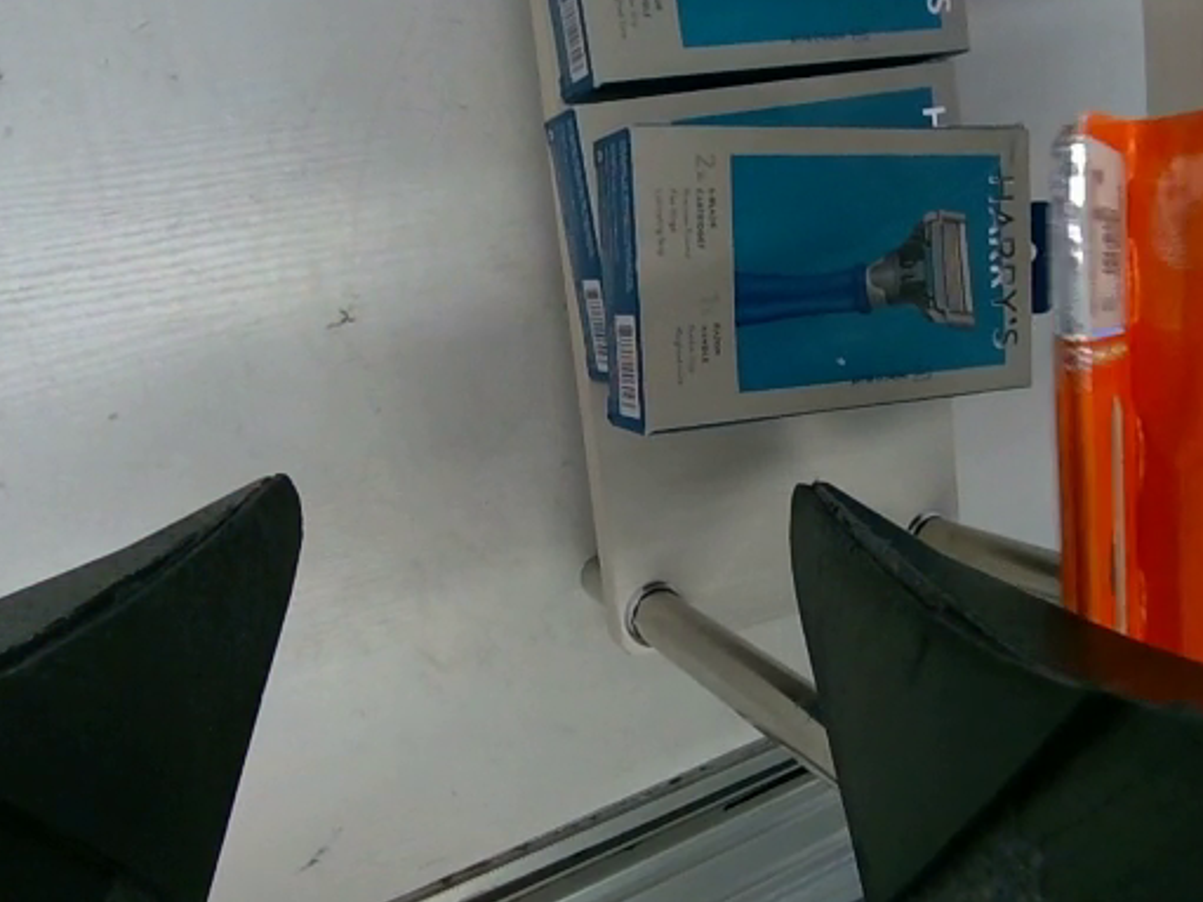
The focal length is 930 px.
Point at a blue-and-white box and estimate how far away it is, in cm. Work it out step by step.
Pixel: (801, 272)
Edges: (810, 130), (825, 408)
Apparent size = √((825 - 810)² + (408 - 130)²) = 278 px
Physical size ≈ 10.8 cm
Distance from the camera = focal length · physical size / apparent size = 930 · 10.8 / 278 = 36.1 cm
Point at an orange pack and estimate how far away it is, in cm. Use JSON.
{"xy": [1192, 220], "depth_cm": 13.0}
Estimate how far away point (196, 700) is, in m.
0.109
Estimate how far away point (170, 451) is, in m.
0.408
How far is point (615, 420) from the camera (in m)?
0.364
